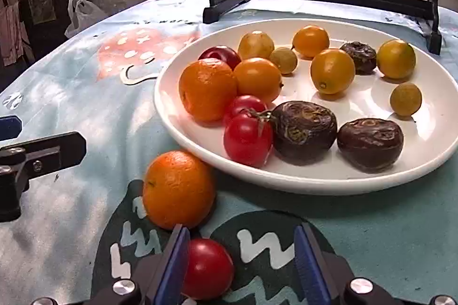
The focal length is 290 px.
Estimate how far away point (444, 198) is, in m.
0.16
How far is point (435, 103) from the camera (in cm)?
20.8
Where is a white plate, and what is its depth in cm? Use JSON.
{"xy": [435, 130], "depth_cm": 18.7}
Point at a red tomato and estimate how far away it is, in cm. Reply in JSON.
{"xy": [209, 273], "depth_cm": 12.4}
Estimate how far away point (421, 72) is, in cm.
23.6
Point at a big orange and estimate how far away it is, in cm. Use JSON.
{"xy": [178, 183], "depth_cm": 14.6}
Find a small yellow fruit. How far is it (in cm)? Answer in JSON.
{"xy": [406, 96], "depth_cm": 19.5}
